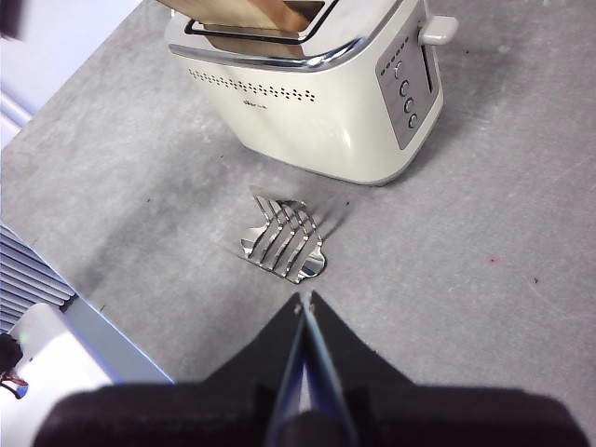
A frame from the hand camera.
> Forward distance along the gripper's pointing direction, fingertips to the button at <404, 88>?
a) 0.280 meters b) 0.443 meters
a) 0.280 meters
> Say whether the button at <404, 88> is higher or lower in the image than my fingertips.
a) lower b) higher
b) higher
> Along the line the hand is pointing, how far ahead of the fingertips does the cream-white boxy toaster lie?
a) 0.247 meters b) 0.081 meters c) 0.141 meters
a) 0.247 meters
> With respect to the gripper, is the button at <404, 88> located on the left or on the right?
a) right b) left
a) right
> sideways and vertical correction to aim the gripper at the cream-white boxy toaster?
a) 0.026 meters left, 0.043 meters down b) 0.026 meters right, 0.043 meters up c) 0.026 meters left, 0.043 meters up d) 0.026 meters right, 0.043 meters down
b) 0.026 meters right, 0.043 meters up
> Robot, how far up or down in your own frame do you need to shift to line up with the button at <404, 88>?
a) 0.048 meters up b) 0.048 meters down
a) 0.048 meters up
